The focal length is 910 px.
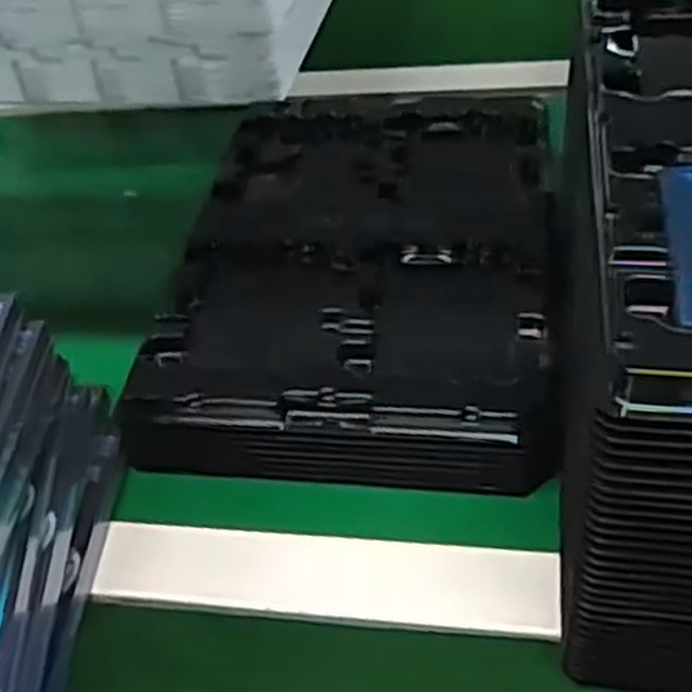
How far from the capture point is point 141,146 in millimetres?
811

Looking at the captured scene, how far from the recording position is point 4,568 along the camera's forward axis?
358 mm

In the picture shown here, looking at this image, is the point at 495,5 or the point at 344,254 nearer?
the point at 344,254

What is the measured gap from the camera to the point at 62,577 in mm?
401

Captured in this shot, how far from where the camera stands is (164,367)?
19.07 inches

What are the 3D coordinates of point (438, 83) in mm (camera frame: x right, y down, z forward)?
(85, -243, 834)

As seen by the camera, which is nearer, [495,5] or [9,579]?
[9,579]

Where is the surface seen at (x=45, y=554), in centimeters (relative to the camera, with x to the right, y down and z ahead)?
(-12.9, 8.9, 39.1)

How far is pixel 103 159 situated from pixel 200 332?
1.286 feet

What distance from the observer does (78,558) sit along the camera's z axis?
1.399 feet

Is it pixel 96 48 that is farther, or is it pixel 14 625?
pixel 96 48

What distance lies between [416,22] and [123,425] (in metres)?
0.73

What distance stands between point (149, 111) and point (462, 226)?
0.38m

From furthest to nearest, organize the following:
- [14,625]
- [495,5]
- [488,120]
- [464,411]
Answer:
[495,5], [488,120], [464,411], [14,625]

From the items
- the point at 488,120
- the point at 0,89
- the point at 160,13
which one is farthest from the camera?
the point at 0,89

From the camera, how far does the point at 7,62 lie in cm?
75.9

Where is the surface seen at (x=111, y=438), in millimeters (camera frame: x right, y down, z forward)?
(-123, 48, 475)

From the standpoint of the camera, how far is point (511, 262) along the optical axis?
50.7 cm

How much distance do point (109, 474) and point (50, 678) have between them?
10.9 centimetres

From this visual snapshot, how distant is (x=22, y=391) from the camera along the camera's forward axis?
374mm

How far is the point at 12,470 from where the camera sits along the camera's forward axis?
35.9 cm

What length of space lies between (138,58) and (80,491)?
433mm

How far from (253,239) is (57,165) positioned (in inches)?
15.19
